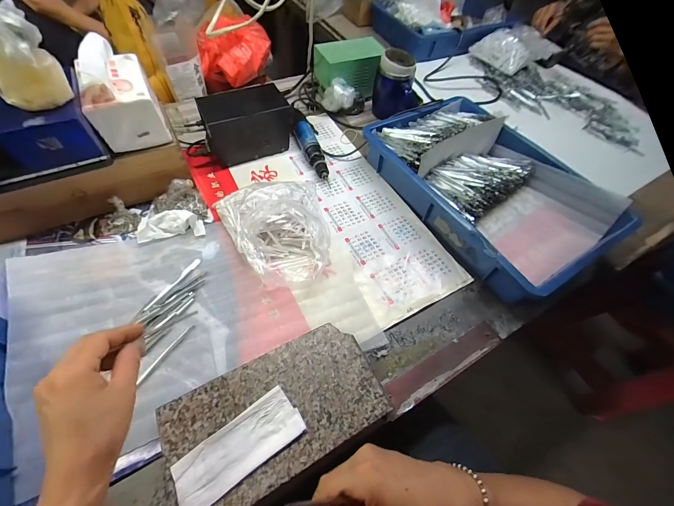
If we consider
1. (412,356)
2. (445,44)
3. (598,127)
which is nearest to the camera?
(412,356)

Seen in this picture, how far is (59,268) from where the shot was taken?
0.44m

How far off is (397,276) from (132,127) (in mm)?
476

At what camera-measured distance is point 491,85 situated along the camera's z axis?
91.5cm

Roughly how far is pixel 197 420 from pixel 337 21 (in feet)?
4.27

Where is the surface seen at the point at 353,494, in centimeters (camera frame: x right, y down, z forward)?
(1.4, 21.3, 25.7)

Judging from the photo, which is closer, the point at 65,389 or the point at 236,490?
the point at 65,389

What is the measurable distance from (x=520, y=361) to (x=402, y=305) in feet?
2.80

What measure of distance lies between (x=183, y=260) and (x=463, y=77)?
933 mm

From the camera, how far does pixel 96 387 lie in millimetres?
238

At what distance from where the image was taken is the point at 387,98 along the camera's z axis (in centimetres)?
70.6

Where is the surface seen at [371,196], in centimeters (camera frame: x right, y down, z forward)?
(7.1, -11.6, 59.4)

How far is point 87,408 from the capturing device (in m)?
0.23

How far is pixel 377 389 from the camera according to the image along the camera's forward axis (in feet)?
1.17

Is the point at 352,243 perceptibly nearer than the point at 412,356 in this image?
No

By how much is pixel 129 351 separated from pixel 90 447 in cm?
8.1

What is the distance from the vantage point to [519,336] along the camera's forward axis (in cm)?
100.3

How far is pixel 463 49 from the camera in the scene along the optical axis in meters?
0.99

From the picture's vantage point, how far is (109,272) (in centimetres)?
45.3

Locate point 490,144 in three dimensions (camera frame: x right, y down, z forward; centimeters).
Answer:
(34.9, -24.8, 66.2)

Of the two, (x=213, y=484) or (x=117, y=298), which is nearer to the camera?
(x=213, y=484)

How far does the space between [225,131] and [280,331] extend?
1.334 ft

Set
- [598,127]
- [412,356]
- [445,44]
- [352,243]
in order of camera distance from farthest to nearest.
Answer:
[445,44]
[598,127]
[352,243]
[412,356]
